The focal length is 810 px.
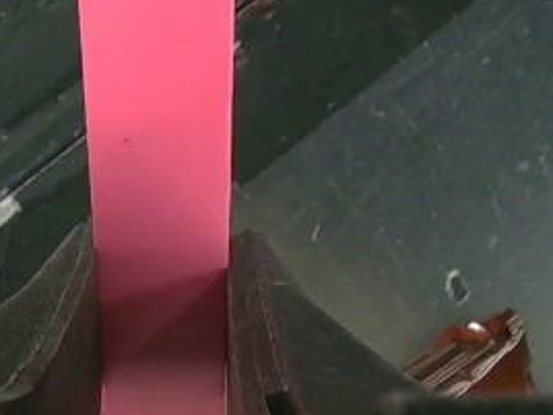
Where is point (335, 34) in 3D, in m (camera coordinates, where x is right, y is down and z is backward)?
(0.021, -0.064, -0.299)

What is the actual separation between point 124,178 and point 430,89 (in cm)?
23.7

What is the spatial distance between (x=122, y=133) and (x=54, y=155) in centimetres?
17.7

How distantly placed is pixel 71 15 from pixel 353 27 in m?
0.106

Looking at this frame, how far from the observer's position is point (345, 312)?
0.385 meters

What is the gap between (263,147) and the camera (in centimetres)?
31.3

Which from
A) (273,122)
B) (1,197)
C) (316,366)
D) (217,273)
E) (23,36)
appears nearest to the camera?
(316,366)

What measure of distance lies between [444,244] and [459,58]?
0.096 meters

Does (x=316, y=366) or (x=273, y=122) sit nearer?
(x=316, y=366)

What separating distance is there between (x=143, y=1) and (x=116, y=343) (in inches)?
2.35

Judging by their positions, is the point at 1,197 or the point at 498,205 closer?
the point at 1,197

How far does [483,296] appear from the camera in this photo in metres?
0.421

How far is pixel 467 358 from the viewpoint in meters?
0.435

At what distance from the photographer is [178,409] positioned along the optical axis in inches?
5.51

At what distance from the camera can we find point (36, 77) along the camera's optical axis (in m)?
0.262

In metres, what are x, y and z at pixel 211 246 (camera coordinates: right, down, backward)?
(-0.010, 0.006, -0.125)

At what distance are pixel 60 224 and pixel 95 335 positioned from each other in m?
0.183

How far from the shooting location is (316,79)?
30.6 cm

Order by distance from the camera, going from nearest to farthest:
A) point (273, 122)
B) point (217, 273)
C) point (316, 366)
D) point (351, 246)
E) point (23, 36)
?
point (316, 366)
point (217, 273)
point (23, 36)
point (273, 122)
point (351, 246)

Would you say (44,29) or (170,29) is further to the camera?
(44,29)

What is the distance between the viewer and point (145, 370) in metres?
0.136

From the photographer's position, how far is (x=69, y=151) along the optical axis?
279 millimetres

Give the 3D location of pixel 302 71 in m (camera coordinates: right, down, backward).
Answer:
(0.009, -0.051, -0.301)
